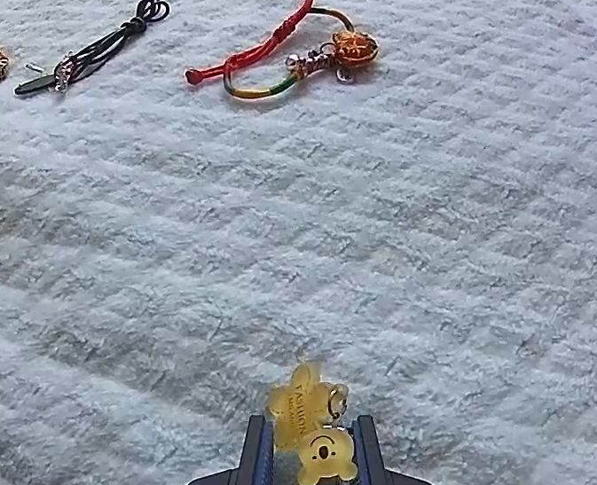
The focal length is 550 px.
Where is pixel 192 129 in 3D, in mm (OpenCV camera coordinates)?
(-40, -43, 199)

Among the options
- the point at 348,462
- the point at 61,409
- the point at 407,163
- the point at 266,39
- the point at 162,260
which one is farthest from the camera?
the point at 266,39

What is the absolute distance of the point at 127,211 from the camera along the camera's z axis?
0.568 ft

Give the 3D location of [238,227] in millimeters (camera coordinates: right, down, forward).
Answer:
(-18, -5, 167)

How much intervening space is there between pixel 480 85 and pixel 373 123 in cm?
5.7

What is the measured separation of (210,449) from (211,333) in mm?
32

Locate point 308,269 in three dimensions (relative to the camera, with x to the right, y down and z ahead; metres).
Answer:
(0.003, 0.008, 0.156)

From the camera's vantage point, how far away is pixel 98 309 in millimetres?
149

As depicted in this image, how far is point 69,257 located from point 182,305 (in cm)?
4.5

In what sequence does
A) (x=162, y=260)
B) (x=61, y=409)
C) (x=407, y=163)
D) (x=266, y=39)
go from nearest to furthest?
(x=61, y=409)
(x=162, y=260)
(x=407, y=163)
(x=266, y=39)

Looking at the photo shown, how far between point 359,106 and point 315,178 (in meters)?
0.045

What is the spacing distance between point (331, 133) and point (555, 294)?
0.313 ft

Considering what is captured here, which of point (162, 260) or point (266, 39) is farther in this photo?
point (266, 39)

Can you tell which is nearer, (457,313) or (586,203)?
(457,313)

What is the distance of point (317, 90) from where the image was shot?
21.4 cm

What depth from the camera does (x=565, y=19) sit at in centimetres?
26.0

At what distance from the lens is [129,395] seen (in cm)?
13.1

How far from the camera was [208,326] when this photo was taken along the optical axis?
0.469 feet

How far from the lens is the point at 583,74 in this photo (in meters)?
0.225

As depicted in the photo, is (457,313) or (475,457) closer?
(475,457)

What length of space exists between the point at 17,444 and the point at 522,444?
130 millimetres

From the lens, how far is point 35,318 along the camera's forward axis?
14.8 cm

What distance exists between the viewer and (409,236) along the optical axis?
0.535 feet
